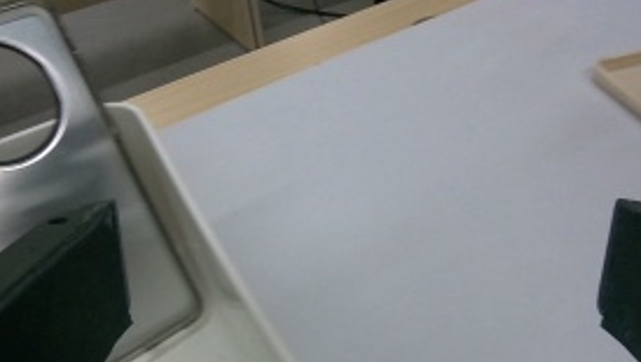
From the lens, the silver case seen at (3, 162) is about 9 inches away.
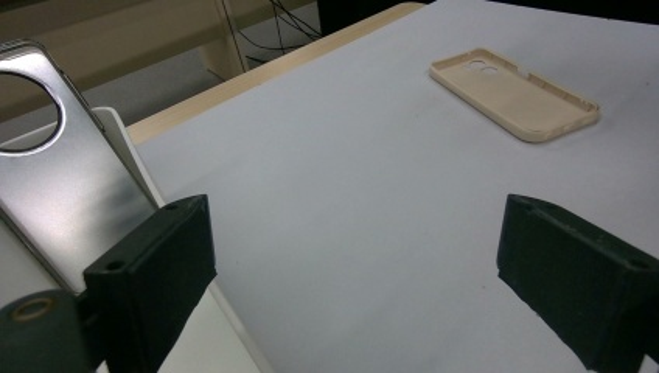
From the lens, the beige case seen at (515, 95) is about 14 inches away.
